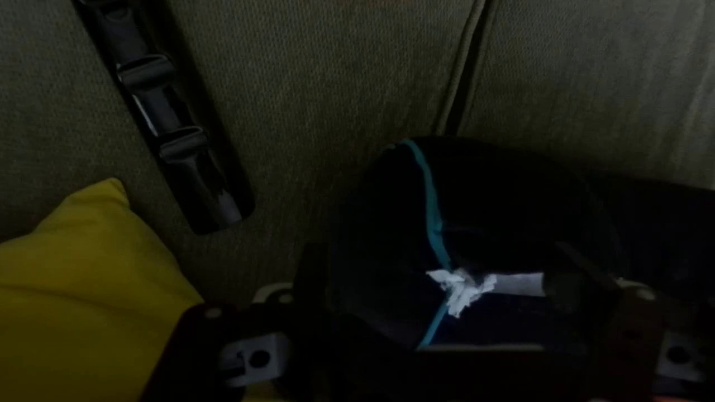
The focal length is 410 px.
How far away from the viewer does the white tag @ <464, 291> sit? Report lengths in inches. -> 7.6 inches
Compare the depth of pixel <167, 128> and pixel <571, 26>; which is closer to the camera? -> pixel <167, 128>
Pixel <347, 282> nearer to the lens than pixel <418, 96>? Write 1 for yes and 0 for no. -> 1
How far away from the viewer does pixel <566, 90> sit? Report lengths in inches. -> 13.6 inches
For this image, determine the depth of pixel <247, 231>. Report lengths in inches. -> 12.1 inches
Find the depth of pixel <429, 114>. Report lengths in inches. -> 12.9 inches
